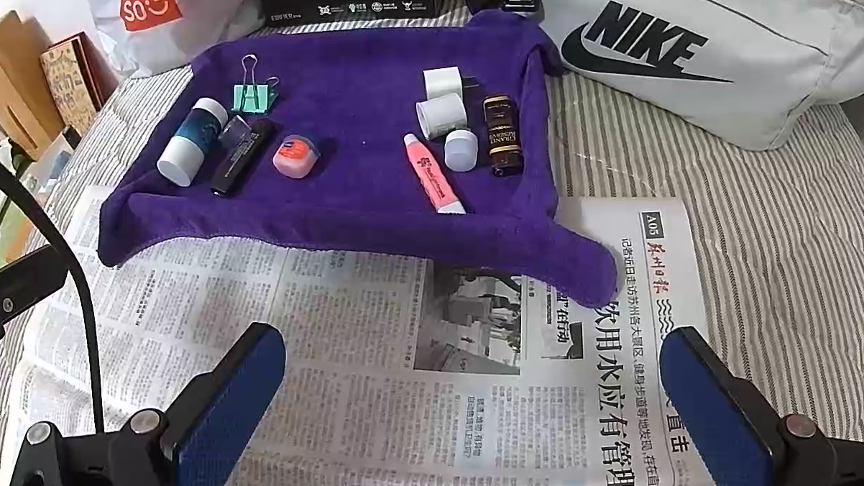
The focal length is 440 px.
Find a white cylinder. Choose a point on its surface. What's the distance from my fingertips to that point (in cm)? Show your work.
Where the fingertips would meet: pixel (477, 323), depth ≈ 12.9 cm
White cylinder: pixel (446, 113), depth ≈ 32.0 cm
Forward = object depth - fingertip depth = 32.0 - 12.9 = 19.1 cm
Right of the fingertips ≈ -2.1 cm
Down from the fingertips ≈ -10.1 cm
Total distance = sqrt(forward^2 + right^2 + down^2) = sqrt(19.1^2 + (-2.1)^2 + (-10.1)^2) = 21.7 cm
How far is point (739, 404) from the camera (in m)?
0.068
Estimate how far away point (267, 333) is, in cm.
9.6
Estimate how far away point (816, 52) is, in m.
0.237
